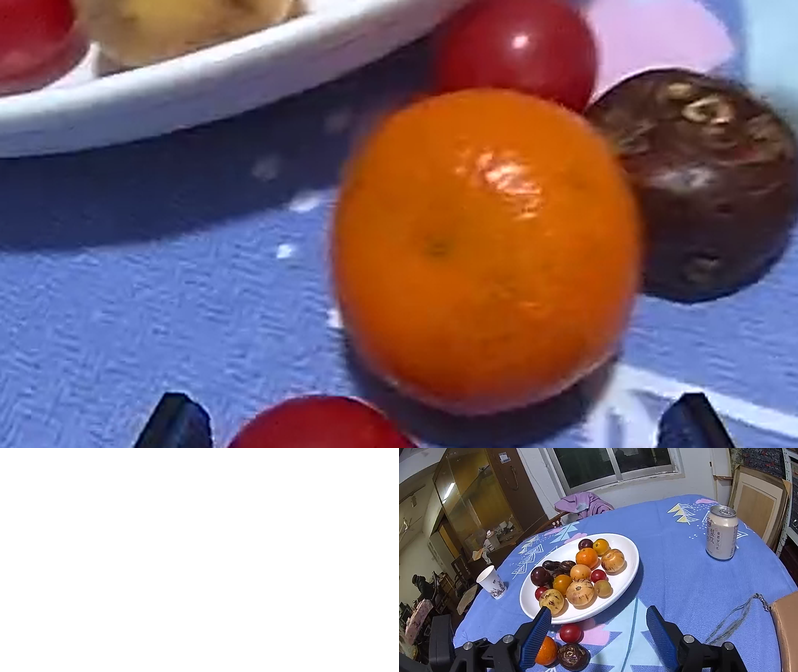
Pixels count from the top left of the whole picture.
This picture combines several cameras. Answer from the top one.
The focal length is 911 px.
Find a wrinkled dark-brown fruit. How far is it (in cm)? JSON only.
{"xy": [703, 184], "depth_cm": 13.9}
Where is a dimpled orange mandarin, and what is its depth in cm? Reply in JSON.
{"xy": [489, 249], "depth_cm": 11.7}
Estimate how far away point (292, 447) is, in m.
0.106
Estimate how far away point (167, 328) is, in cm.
15.3
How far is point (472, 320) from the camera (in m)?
0.117
